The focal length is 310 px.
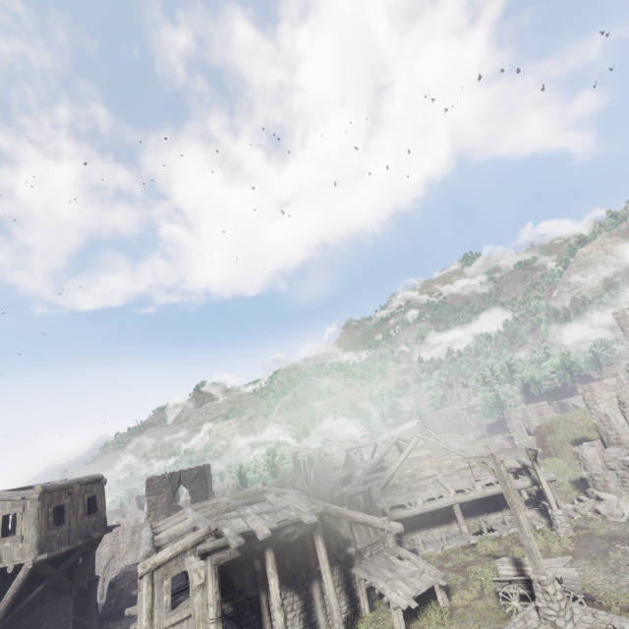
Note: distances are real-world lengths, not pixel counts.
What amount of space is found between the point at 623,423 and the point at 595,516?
8.16 metres

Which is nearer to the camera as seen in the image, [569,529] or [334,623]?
[334,623]

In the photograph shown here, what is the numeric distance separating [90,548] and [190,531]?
1084 cm

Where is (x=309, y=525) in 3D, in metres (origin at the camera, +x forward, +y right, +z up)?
(13.59, -0.23, -9.11)

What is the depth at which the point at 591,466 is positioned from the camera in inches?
824

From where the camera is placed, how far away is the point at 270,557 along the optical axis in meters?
12.5

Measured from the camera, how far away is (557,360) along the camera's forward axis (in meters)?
71.1

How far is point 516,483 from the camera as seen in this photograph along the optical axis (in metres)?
21.1

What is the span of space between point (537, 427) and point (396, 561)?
26.7m

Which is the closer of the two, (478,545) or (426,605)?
(426,605)

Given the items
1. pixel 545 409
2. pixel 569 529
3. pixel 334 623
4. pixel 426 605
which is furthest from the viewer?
pixel 545 409

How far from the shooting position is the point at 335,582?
15102mm

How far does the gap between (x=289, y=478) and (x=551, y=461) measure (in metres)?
48.3

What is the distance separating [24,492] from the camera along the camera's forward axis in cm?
1521

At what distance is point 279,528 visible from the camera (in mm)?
12953

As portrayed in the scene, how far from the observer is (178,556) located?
11.5 meters

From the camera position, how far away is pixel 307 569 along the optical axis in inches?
581

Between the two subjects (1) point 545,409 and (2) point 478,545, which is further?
(1) point 545,409

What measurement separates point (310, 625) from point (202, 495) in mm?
25382

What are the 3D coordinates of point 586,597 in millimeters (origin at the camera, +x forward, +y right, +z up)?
(12258, 10592, -11013)

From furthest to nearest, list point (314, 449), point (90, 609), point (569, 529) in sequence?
point (314, 449), point (90, 609), point (569, 529)

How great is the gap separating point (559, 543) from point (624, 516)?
16.1 feet

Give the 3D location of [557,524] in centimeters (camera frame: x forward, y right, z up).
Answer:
(1805, 1396, -1204)
